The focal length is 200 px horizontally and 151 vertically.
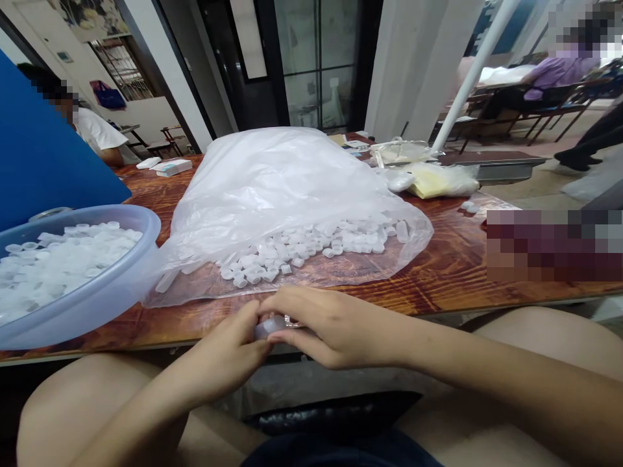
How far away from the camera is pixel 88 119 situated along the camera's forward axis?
84.2cm

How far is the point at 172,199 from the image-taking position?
0.63 metres

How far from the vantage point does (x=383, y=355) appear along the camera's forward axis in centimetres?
16.2

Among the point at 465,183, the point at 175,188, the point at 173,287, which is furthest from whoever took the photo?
the point at 175,188

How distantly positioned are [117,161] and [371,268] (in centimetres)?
149.3

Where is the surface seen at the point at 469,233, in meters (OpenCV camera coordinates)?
(0.287, 0.000, 0.421)

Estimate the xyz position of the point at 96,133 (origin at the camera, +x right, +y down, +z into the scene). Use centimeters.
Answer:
(-109.0, -68.0, 89.9)

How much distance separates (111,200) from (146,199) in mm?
96

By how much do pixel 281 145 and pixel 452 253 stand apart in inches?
22.81

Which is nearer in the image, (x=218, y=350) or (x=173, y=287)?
(x=218, y=350)

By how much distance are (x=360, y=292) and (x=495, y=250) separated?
0.32 m

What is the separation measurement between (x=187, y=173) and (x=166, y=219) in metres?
0.45

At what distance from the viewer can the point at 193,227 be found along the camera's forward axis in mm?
309

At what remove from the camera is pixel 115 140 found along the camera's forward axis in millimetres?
967

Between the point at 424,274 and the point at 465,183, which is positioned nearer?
the point at 424,274

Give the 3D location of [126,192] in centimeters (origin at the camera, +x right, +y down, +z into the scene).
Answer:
(-63.8, -18.8, 62.1)

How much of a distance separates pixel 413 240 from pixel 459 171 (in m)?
0.29

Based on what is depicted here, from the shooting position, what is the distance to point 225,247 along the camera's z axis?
271 millimetres

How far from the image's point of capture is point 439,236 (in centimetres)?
41.6

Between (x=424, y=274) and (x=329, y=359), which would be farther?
(x=424, y=274)

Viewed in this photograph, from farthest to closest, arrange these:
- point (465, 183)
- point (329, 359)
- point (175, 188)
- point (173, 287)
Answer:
point (175, 188) > point (465, 183) > point (173, 287) > point (329, 359)

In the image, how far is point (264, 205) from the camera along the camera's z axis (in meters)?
0.42

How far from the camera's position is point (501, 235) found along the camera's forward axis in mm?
433
